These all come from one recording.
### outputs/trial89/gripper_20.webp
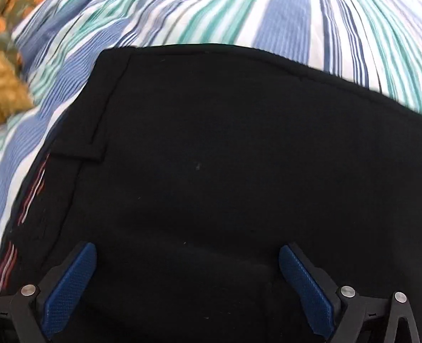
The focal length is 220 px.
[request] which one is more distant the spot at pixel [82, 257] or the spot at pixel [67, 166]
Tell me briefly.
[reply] the spot at pixel [67, 166]
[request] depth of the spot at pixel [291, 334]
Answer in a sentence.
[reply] It's 8.3 cm away.
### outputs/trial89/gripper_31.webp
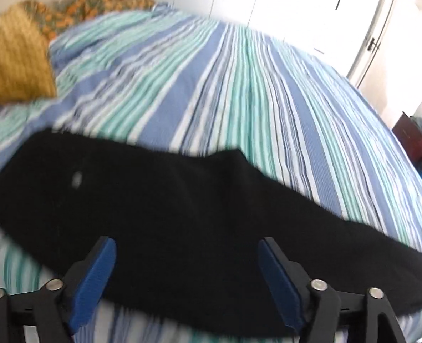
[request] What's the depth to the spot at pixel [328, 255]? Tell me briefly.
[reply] Close to 24.5 cm.
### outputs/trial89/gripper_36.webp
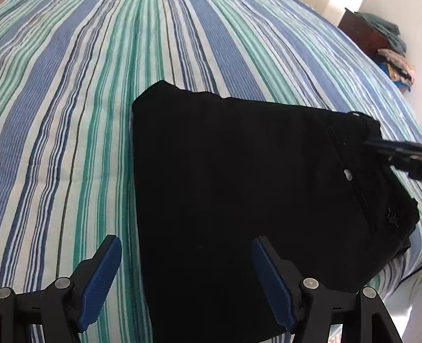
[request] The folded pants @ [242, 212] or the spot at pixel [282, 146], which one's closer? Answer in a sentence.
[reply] I'd say the folded pants @ [242, 212].
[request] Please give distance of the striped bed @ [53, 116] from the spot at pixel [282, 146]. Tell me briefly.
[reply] Looks like 26.2 cm.
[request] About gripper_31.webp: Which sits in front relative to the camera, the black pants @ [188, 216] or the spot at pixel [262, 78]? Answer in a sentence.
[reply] Pretty sure it's the black pants @ [188, 216].
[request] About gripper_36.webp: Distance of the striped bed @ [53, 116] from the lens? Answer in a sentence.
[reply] I'd say 20.7 cm.
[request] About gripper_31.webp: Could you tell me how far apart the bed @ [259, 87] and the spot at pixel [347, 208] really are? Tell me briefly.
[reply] roughly 38.1 cm
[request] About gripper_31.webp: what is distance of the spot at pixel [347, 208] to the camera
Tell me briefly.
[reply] Close to 34.0 cm.
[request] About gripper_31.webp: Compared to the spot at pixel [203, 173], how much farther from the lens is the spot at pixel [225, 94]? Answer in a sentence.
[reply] It's 20.3 cm farther away.
